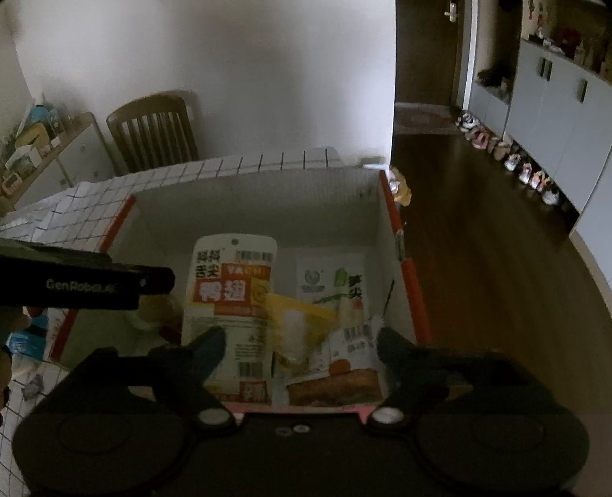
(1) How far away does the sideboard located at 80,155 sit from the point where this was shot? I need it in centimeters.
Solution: It's roughly 91.4 centimeters from the lens.
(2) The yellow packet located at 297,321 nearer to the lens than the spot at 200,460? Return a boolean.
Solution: False
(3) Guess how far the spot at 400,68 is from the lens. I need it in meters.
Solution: 2.183 meters.
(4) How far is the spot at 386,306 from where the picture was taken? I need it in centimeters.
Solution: The camera is 25.0 centimeters from the spot at 386,306.
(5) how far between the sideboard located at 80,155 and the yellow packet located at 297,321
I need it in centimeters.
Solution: Around 123.2 centimeters.
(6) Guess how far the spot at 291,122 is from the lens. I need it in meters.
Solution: Maybe 1.108 meters.
